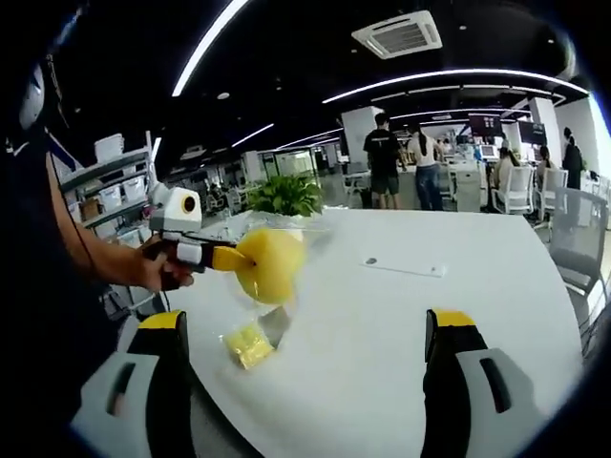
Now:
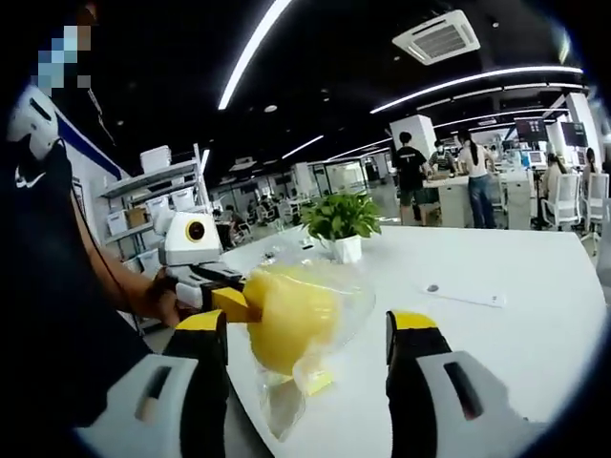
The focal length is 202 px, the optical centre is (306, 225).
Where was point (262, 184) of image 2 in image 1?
[211, 173]
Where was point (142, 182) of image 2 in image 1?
[96, 172]
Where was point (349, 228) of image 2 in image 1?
[290, 208]
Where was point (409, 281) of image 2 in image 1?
[348, 255]
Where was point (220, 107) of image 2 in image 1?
[173, 94]
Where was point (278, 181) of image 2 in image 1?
[227, 170]
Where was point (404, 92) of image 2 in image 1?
[358, 83]
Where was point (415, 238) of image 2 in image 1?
[359, 219]
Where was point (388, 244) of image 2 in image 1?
[330, 224]
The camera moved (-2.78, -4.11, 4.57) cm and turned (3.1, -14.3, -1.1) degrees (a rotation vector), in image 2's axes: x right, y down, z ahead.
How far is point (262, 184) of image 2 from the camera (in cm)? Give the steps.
Same point in image 1: (211, 173)
Lens distortion: too large to triangulate
Estimated depth ≈ 625.7 cm
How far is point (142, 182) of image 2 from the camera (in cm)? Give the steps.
Same point in image 1: (96, 172)
Lens distortion: too large to triangulate
Estimated depth ≈ 184.4 cm
